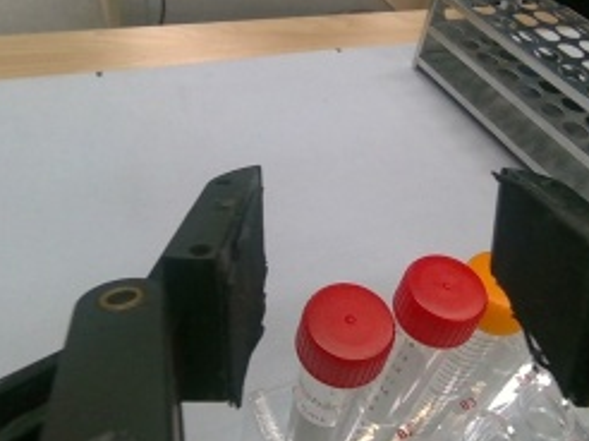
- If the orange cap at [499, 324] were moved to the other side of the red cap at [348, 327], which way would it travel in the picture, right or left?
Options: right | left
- left
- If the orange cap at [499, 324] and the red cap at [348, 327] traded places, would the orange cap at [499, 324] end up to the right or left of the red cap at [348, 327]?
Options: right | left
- left
